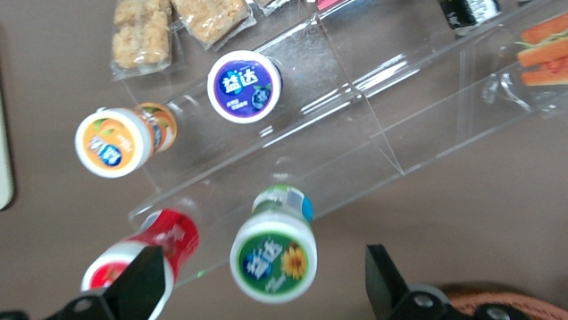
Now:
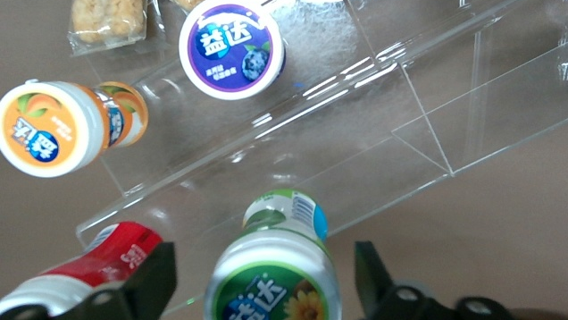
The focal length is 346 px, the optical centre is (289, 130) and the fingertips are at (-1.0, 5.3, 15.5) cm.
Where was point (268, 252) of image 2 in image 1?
[271, 225]
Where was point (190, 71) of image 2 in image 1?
[215, 103]
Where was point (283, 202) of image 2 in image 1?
[281, 194]
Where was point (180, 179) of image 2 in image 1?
[205, 178]
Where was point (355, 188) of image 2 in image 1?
[333, 184]
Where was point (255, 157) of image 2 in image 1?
[261, 162]
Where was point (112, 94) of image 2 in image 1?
[152, 114]
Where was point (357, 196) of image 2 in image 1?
[335, 189]
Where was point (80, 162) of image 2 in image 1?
[137, 166]
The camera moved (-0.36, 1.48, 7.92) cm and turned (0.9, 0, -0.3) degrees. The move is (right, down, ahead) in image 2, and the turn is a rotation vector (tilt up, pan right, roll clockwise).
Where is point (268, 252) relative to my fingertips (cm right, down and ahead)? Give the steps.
Same point in image 1: (271, 225)
Lens distortion: small
Corrected for the turn = (271, 225) rotated by (-0.9, 0, 0.3) degrees = (270, 231)
Parallax in y = 231 − 252 = -21 px
Pixels from centre = 231 − 130 = 101 px
Depth = (focal length × move down − pixels from centre × move ahead) / parallax = (346 × 1.48 − 101 × 7.92) / (-21) = (512.08 − 799.92) / (-21) = -287.84 / (-21) = 13.7 cm
Right of the camera = (x − centre x) × depth / focal length = (268 − 289) × 13.7 / 346 = -0.8 cm
Down from the camera = (y − centre y) × depth / focal length = (252 − 130) × 13.7 / 346 = 4.8 cm
Offset = (right, down, depth) − fingertips = (-0.8, 4.8, 13.7) − (-1.0, 5.3, 15.5) = (0.2, -0.5, -1.8) cm
Would the fingertips close on that exact spot? yes
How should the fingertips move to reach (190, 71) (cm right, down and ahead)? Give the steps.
Same point in image 1: (215, 103)
Lens distortion: small
Corrected for the turn = (215, 103) rotated by (-0.9, 0, 0.3) degrees = (215, 108)
Parallax in y = 108 − 71 = 37 px
Pixels from centre = 108 − 130 = -22 px
Depth = (focal length × move down − pixels from centre × move ahead) / parallax = (346 × 1.48 − (-22) × 7.92) / 37 = (512.08 − (-174.24)) / 37 = 686.32 / 37 = 18.5 cm
Right of the camera = (x − centre x) × depth / focal length = (190 − 289) × 18.5 / 346 = -5.3 cm
Down from the camera = (y − centre y) × depth / focal length = (71 − 130) × 18.5 / 346 = -3.2 cm
Offset = (right, down, depth) − fingertips = (-5.3, -3.2, 18.5) − (-1.0, 5.3, 15.5) = (-4.3, -8.5, 3.0) cm
Would the fingertips close on that exact spot? no
